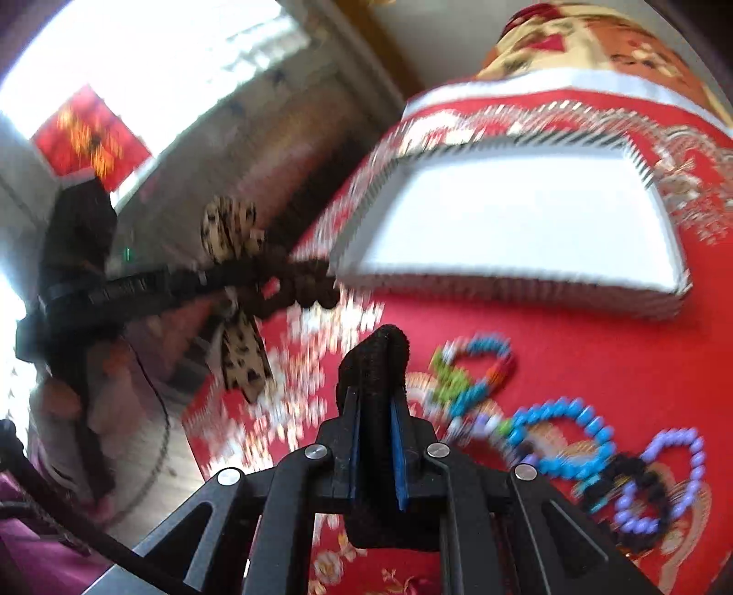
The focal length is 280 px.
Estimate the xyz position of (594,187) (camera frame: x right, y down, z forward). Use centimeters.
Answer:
(23.1, -14.1, 19.5)

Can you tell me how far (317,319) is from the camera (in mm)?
316

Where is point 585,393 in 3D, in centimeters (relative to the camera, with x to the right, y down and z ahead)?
(13.8, 4.4, 13.7)

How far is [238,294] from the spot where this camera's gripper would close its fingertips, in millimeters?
104

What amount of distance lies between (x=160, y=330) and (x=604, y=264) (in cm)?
66.0

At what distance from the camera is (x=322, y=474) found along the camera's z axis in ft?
0.25

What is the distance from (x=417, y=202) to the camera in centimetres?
32.9

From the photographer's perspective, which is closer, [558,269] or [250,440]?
[558,269]

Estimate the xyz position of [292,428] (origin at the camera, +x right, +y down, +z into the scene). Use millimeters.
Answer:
(-73, 100, 254)

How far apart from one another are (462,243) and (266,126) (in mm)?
481

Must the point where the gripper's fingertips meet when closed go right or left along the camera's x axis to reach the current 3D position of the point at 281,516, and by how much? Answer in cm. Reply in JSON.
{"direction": "left", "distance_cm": 2.2}

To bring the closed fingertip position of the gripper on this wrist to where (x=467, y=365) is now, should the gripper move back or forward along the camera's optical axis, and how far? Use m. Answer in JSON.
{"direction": "forward", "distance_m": 0.066}

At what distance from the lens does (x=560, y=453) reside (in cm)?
12.9

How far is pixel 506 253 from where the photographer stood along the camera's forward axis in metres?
0.22

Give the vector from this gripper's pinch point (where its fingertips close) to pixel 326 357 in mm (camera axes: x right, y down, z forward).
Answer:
(-43, -4, 148)

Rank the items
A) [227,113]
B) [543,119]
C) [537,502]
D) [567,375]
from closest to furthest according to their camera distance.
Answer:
[537,502], [567,375], [543,119], [227,113]

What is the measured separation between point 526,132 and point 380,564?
447mm

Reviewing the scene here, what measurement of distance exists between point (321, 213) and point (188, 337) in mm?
393

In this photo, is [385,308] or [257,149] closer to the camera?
[385,308]

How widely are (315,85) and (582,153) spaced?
57.6 centimetres

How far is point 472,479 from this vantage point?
0.07 meters

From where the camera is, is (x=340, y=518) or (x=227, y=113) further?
(x=227, y=113)

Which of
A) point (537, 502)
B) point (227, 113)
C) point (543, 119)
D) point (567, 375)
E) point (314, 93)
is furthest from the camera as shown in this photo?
point (314, 93)

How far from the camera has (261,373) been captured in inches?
5.97

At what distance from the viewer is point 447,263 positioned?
25.3 cm

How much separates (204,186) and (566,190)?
55.2 cm

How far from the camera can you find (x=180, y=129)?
333mm
